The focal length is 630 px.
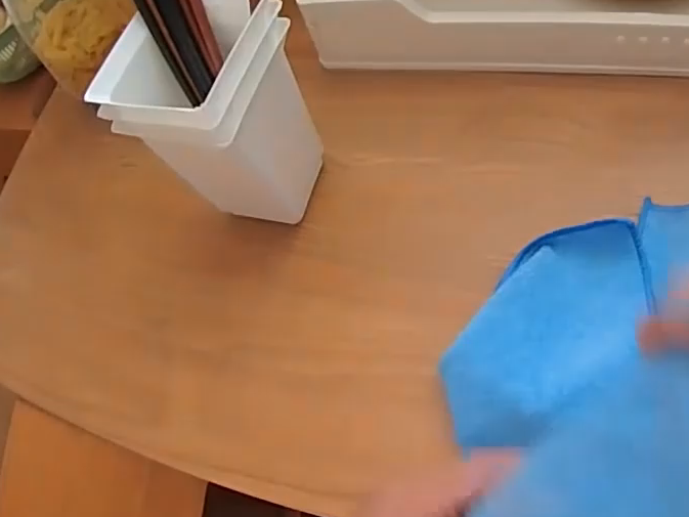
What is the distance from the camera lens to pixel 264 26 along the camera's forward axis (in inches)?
13.52

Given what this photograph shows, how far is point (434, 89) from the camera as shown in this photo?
468mm

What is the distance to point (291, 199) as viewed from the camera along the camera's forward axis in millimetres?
430

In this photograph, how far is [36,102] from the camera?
854 mm

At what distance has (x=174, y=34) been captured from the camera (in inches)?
14.63

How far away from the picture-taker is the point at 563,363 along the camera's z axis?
1.046ft

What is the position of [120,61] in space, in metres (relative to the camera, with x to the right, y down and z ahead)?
(-0.145, -0.111, 0.364)

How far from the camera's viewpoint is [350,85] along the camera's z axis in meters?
0.495

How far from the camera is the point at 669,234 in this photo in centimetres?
34.4

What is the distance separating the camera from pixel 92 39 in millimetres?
529
